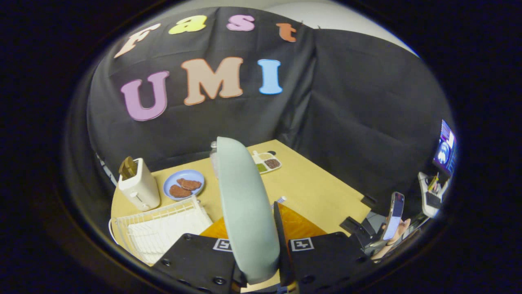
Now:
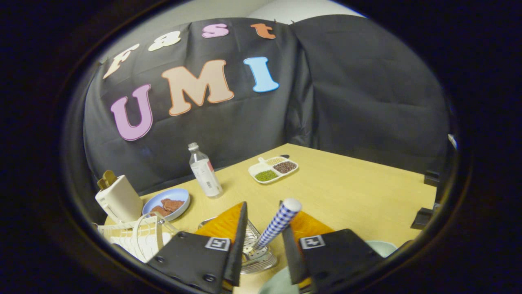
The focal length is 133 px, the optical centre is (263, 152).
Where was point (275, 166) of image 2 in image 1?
[265, 161]
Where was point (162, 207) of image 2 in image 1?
[180, 186]
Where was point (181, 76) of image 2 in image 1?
[200, 69]
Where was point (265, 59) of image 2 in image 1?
[278, 63]
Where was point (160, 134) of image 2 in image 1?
[170, 118]
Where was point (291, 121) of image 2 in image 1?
[283, 121]
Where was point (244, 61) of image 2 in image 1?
[259, 61]
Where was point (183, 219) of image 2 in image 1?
[201, 196]
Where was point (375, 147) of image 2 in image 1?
[345, 157]
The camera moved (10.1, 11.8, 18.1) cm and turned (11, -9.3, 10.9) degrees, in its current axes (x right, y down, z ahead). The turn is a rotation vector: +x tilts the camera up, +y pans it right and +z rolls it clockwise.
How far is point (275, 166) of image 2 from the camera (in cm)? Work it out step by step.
In image 1: (265, 161)
Lens distortion: small
Corrected for the turn = (265, 161) rotated by (-11, 9.3, -10.9) degrees = (291, 185)
Disparity in y = 185 - 166 = 19 px
Pixels from centre = 185 - 152 = 33 px
Depth = (focal length * move down - pixels from centre * move ahead) / disparity = (133 * 11.8 - 33 * 18.1) / 19 = (1569.4 - 597.3) / 19 = 972.1 / 19 = 51.2 cm
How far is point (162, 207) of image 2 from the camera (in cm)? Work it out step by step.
In image 1: (180, 186)
Lens distortion: too large to triangulate
Depth by eye ≈ 32.4 cm
